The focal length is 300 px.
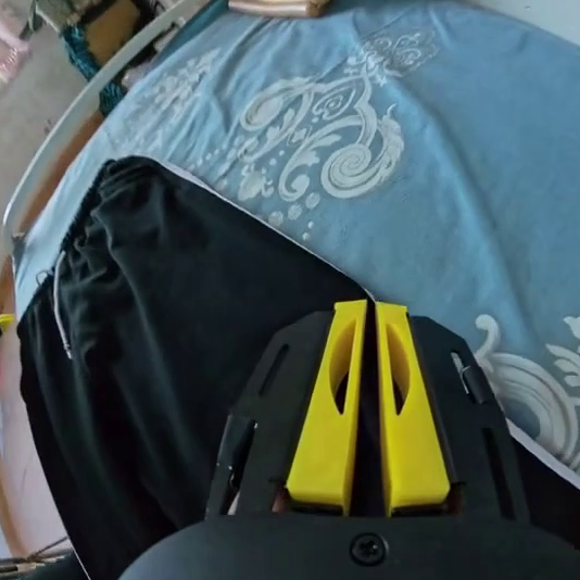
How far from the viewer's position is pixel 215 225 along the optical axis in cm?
28.3

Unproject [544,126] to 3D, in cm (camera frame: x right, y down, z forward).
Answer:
(20.1, -14.7, 17.4)

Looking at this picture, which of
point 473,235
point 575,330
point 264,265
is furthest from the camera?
point 264,265

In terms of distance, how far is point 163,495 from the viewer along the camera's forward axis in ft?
0.755

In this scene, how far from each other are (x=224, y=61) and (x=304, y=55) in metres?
0.165

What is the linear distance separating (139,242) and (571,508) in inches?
17.62

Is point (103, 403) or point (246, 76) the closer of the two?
point (103, 403)

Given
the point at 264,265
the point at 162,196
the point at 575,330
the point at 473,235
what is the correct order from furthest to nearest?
the point at 162,196 → the point at 264,265 → the point at 473,235 → the point at 575,330

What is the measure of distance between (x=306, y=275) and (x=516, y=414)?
17.1 centimetres

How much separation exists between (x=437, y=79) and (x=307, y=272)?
22.8 cm

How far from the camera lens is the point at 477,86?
0.212 m

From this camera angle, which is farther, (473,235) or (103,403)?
(103,403)

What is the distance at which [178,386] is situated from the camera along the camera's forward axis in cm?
25.0

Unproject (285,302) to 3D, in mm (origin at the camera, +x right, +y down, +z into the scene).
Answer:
(-4, 9, 221)

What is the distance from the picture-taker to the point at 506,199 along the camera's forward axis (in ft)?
0.577

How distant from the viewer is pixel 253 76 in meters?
0.362

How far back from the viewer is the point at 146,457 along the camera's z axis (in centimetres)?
24.9

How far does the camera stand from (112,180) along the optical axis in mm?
379

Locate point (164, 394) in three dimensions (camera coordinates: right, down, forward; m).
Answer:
(-0.115, 0.089, 0.256)

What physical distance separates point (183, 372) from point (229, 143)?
24.5 cm

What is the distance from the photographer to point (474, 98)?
0.690 ft

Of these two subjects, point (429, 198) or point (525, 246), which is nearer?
point (525, 246)

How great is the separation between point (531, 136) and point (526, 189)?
58mm
